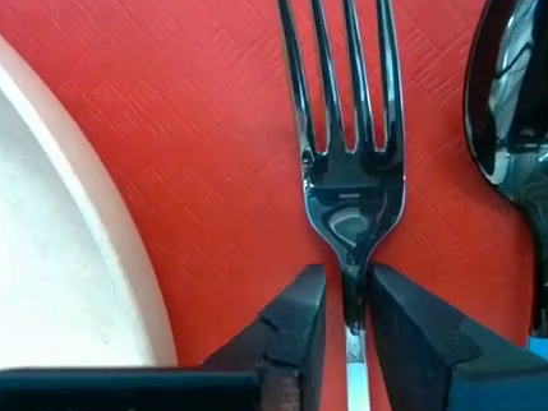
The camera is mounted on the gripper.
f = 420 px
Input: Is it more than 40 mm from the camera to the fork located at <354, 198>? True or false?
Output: true
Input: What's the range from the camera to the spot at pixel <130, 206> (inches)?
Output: Looks like 4.8 in.
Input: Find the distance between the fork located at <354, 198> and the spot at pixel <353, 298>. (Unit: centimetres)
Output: Around 2.5 cm, point to point.
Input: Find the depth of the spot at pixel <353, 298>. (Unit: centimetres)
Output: It's 10.2 cm away.
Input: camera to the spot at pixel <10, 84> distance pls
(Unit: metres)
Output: It's 0.083 m away.
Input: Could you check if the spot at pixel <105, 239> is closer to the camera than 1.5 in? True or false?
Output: false
